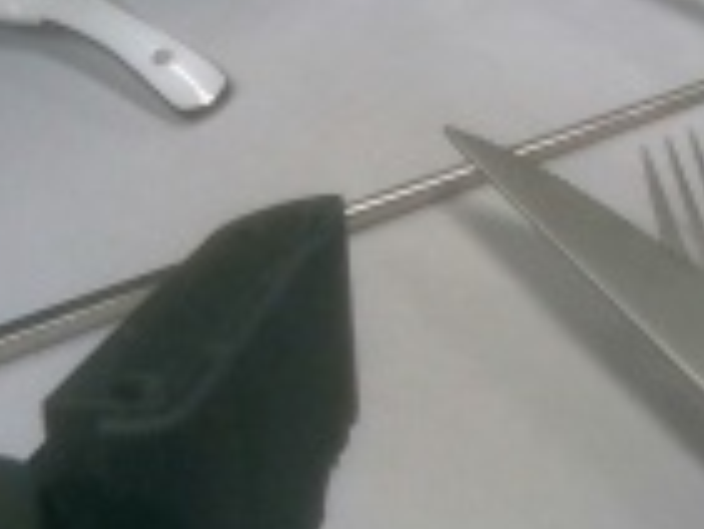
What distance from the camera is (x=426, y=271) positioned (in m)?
0.25

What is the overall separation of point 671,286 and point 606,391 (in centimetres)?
2.4

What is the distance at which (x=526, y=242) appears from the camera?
0.24 m

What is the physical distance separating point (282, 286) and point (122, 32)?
0.26 meters

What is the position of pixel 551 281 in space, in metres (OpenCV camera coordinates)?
(0.043, 0.004, 0.234)

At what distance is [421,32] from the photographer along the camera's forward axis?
1.006 ft

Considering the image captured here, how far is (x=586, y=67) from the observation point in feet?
0.91

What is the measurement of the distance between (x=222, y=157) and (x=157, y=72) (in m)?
0.04

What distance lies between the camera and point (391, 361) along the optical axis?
23.3 centimetres

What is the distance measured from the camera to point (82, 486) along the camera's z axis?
2.89 inches

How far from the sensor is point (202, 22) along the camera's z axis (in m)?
0.34

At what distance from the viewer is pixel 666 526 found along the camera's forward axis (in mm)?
190

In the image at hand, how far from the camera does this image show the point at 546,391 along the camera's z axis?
216mm

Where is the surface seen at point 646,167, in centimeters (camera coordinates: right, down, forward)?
(6.8, -2.2, 24.3)

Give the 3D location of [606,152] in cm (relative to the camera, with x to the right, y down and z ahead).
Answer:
(6.1, -2.7, 25.4)

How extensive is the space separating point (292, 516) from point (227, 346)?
18 millimetres

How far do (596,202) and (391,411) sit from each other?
0.06m

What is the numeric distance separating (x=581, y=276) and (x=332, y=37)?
13.3cm
